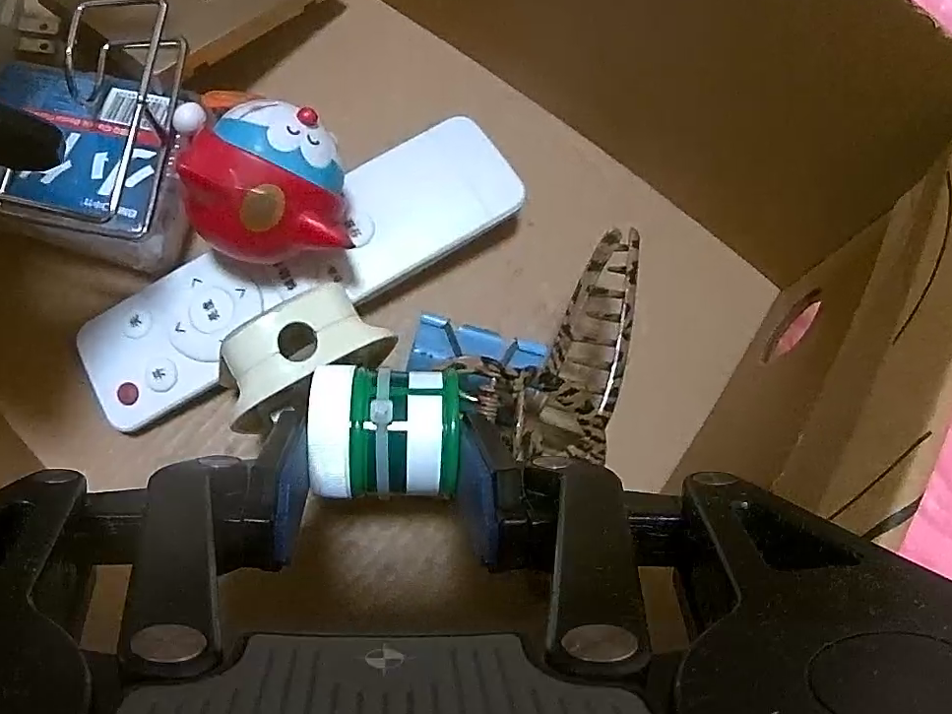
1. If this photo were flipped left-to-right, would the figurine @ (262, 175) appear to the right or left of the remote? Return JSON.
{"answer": "right"}
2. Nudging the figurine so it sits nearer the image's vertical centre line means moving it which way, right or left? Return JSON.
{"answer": "right"}
